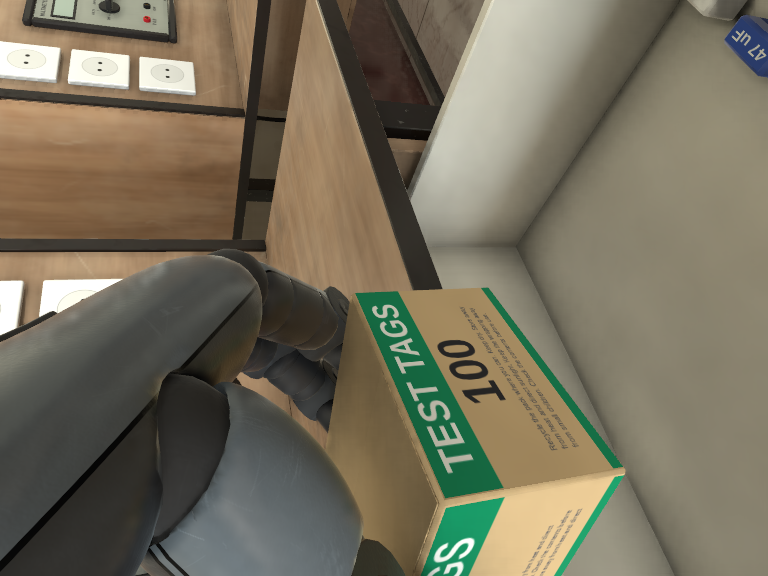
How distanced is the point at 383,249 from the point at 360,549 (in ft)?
0.858

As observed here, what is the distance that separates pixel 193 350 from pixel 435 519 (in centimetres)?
5.8

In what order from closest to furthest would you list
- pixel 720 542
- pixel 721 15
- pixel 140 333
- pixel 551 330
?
pixel 140 333 < pixel 721 15 < pixel 720 542 < pixel 551 330

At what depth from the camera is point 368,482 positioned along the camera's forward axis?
15.2 centimetres

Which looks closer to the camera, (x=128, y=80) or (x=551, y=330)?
(x=551, y=330)

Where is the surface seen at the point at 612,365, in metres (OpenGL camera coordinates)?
(0.174, -0.059, -0.436)

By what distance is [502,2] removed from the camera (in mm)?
342

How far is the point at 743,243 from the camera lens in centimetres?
33.5

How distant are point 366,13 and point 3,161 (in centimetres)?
176.7

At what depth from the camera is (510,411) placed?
0.133 metres

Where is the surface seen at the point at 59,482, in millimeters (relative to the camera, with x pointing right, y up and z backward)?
(-34, -21, -60)

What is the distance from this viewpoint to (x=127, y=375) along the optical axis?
0.077 metres

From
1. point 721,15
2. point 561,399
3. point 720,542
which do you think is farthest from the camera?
point 720,542

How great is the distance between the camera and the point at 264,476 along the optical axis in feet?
0.273

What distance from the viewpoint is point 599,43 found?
1.254 ft

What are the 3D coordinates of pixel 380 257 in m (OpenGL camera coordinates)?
(-0.002, 0.019, -0.359)

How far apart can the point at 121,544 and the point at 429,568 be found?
0.077m

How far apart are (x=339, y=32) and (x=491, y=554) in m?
0.432

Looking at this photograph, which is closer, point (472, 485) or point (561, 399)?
point (472, 485)

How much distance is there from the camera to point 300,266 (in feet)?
1.876

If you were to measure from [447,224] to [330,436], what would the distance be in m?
0.332

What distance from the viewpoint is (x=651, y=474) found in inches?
15.86

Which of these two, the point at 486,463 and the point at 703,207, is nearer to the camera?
the point at 486,463
